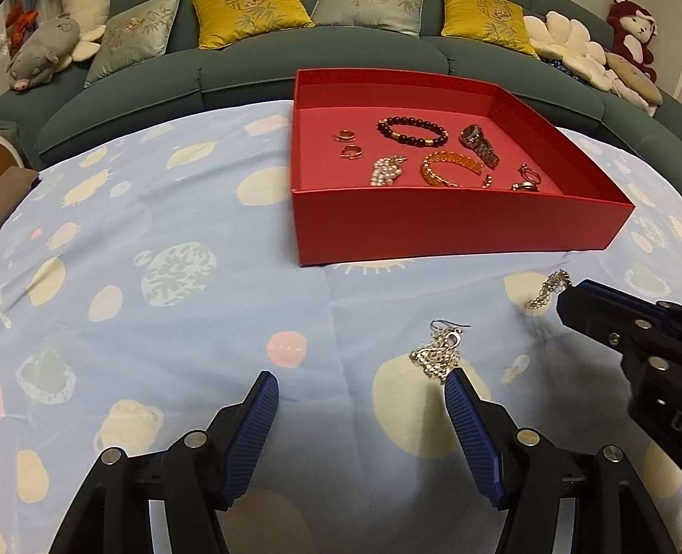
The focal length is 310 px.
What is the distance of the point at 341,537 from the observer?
8.7 centimetres

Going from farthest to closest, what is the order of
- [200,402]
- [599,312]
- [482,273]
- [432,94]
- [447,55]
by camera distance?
[447,55] → [432,94] → [482,273] → [200,402] → [599,312]

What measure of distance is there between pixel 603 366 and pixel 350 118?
308mm

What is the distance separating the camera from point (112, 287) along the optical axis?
16.2cm

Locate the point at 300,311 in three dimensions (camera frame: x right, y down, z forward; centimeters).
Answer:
(-2.0, 1.7, 15.2)

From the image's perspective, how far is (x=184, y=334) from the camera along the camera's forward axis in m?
0.14

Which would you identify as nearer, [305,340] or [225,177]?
[305,340]

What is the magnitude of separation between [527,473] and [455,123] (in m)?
0.34

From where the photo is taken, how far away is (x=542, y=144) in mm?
246

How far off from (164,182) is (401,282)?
215 millimetres

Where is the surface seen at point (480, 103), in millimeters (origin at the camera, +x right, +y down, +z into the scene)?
(166, -217, 315)

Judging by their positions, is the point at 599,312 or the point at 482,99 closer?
the point at 599,312

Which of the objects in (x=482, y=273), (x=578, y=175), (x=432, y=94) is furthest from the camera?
(x=432, y=94)

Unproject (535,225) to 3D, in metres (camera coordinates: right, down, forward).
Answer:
(0.115, -0.033, 0.160)

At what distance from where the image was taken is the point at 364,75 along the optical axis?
0.945 ft

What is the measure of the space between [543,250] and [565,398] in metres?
0.10

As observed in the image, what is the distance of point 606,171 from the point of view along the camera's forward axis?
285 millimetres

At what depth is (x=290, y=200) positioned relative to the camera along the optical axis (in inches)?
8.12

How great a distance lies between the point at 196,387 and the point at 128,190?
0.21 m

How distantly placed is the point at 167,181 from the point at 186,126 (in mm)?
125

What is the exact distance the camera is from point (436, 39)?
0.84 meters

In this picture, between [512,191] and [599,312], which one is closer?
[599,312]

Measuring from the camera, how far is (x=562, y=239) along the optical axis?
0.17 meters
